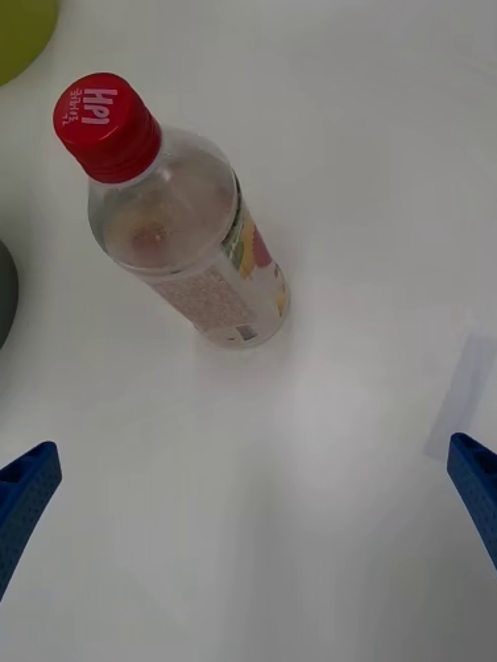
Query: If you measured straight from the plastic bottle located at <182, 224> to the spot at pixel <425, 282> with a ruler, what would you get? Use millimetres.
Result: 193 millimetres.
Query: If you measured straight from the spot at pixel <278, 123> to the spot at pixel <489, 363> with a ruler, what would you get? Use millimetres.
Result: 232 millimetres.
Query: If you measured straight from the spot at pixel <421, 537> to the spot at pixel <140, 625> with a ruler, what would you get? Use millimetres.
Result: 181 millimetres.
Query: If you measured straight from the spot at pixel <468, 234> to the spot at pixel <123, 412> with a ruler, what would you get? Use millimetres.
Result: 264 millimetres.
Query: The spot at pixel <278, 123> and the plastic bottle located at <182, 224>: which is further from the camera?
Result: The spot at pixel <278, 123>.
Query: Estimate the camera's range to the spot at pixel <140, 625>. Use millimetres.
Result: 329 millimetres.
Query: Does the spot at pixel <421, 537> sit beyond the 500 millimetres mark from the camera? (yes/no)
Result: No.
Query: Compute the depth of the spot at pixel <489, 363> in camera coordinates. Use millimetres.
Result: 314 millimetres.
